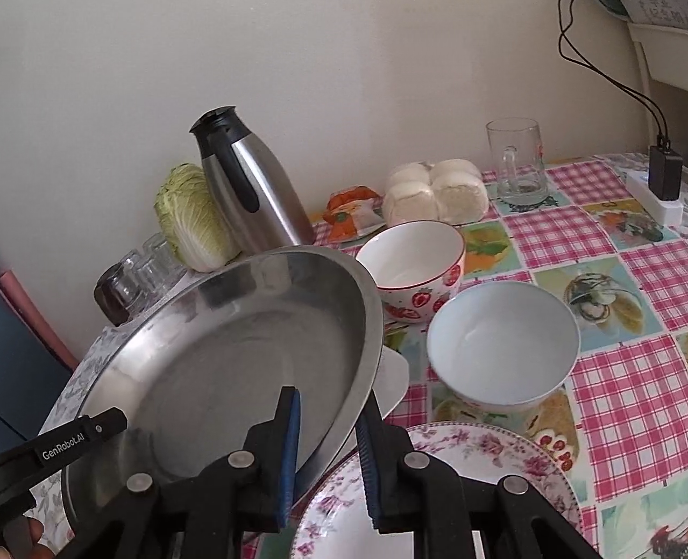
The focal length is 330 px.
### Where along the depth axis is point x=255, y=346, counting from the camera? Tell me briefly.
Point x=255, y=346 sits 21.0 cm from the camera.

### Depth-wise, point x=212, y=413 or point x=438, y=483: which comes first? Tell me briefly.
Comparing how far point x=212, y=413 and point x=438, y=483 are from the camera, the nearer is point x=438, y=483.

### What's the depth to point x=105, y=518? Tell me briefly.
Looking through the camera, point x=105, y=518 is about 4.3 cm away.

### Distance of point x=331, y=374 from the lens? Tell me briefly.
Point x=331, y=374 sits 16.2 cm from the camera.

